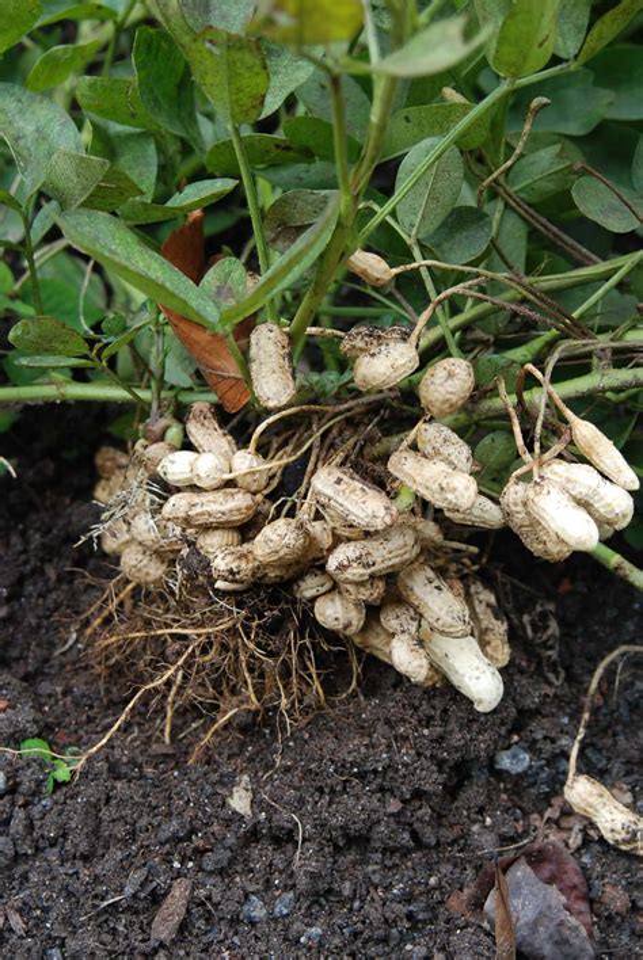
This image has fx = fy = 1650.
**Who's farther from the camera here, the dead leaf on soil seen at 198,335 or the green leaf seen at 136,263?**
dead leaf on soil

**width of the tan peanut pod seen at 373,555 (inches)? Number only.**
0.6

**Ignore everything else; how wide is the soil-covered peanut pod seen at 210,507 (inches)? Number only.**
0.5

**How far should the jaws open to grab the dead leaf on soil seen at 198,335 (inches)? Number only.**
1.3

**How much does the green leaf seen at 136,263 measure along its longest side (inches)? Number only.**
2.6

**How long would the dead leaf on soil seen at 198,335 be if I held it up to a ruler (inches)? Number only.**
3.0

